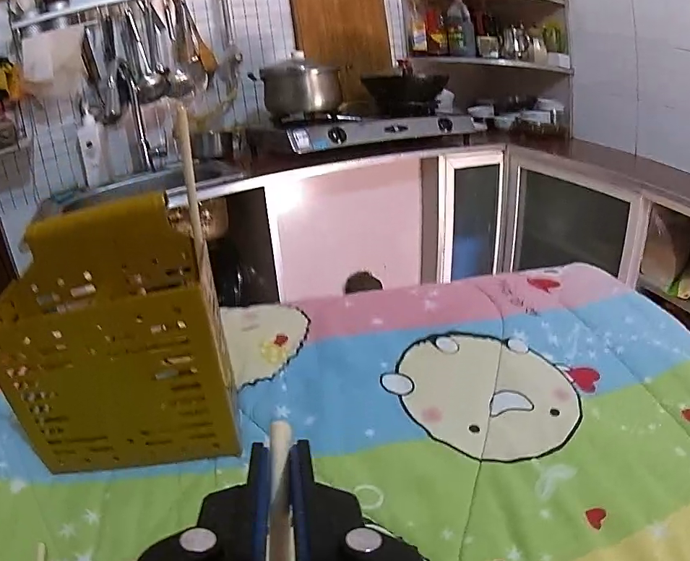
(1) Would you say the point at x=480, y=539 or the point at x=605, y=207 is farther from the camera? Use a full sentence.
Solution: For the point at x=480, y=539 versus the point at x=605, y=207, the deeper object is the point at x=605, y=207.
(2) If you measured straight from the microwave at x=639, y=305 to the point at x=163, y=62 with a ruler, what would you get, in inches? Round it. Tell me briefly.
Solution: I can't find the microwave in this picture.
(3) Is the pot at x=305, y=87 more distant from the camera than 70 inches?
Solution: Nope.
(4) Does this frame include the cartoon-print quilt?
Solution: Yep.
